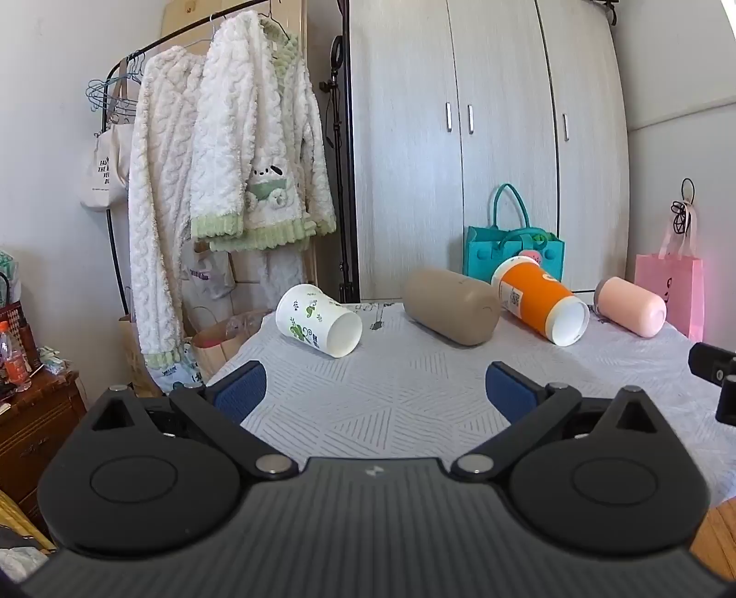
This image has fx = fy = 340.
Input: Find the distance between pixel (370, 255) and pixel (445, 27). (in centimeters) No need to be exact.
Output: about 84 centimeters
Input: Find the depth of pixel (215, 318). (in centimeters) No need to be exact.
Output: about 137 centimeters
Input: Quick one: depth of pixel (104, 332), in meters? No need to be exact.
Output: about 1.06 meters
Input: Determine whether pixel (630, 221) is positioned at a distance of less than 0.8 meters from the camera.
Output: no
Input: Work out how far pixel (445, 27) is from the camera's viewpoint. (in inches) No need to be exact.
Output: about 36 inches
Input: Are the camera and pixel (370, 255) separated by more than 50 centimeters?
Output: yes
